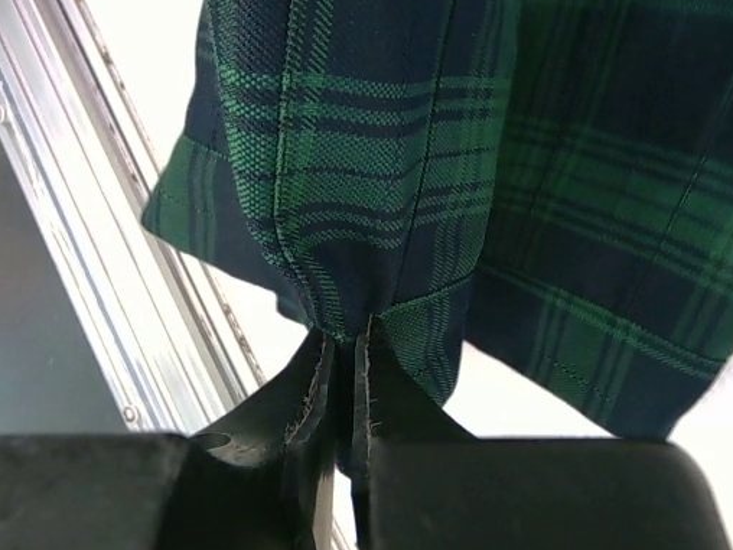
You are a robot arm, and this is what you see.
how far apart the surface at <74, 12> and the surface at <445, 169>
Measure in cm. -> I get 31.9 centimetres.
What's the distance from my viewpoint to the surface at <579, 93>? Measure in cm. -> Maybe 20.7 centimetres.
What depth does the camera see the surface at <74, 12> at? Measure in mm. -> Somewhere near 356 millimetres.
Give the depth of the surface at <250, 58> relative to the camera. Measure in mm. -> Roughly 109 millimetres from the viewpoint.
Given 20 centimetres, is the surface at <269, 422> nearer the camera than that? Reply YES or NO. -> YES
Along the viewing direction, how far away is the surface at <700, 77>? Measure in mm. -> Roughly 188 millimetres from the viewpoint.
